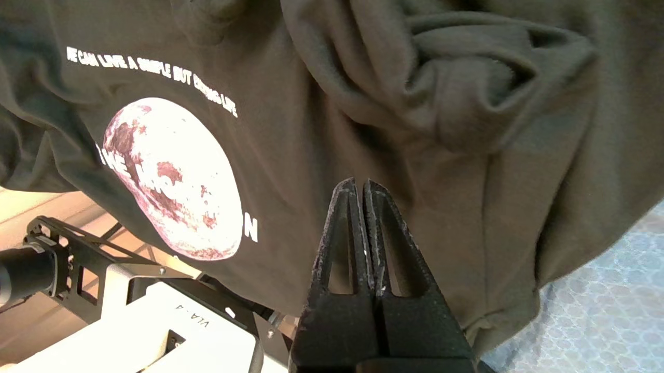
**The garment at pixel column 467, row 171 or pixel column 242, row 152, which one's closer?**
garment at pixel column 467, row 171

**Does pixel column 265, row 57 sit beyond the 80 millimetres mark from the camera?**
yes

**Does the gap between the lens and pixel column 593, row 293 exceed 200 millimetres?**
no

